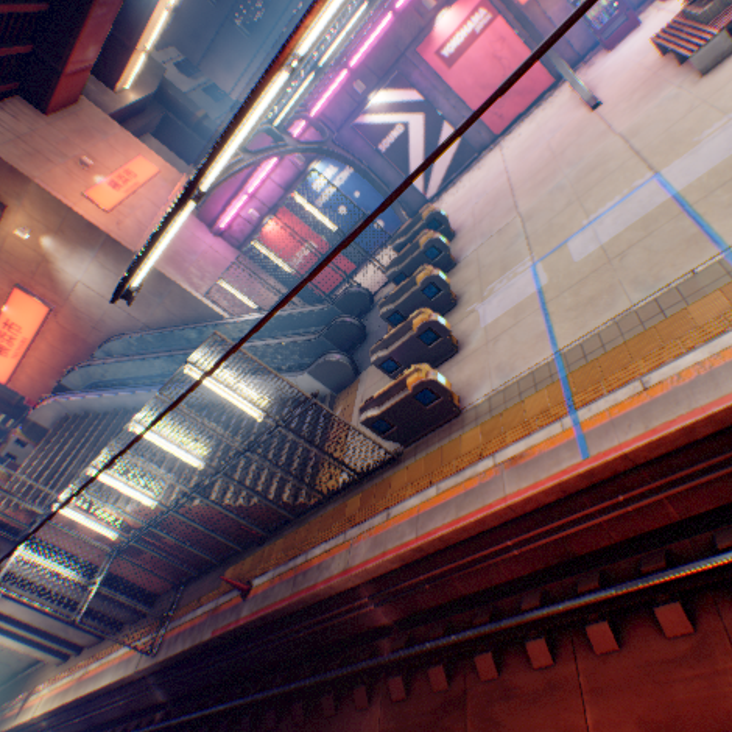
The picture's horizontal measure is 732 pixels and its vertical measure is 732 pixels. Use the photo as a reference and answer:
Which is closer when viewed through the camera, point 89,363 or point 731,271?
point 731,271

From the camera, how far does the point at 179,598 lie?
16694mm

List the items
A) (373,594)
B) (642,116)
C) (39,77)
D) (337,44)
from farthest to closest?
(39,77) → (337,44) → (642,116) → (373,594)

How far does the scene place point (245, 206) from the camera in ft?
70.6

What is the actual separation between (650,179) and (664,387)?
521 cm

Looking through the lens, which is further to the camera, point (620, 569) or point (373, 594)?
point (373, 594)

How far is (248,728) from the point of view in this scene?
12.2 m

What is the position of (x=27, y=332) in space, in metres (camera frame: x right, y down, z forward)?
(-15.19, -1.60, 22.24)

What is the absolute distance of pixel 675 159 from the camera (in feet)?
31.6

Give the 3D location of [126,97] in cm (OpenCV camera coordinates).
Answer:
(-1206, -1361, 2388)

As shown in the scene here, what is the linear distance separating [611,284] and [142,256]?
8074 mm

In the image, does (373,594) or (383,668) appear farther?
(373,594)

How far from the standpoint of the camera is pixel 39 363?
78.2 feet

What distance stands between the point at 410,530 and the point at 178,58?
47243 millimetres

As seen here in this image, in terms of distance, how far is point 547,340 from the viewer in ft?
31.5

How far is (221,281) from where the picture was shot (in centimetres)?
1942

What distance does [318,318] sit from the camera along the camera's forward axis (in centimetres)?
1923

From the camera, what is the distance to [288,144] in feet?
50.3

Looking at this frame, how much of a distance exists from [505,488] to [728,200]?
19.7ft

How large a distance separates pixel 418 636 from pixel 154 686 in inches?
435

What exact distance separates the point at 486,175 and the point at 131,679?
67.1 feet

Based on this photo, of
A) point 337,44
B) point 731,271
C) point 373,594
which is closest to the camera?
point 731,271

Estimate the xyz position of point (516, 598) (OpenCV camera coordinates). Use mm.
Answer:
(2468, 3769, 8616)
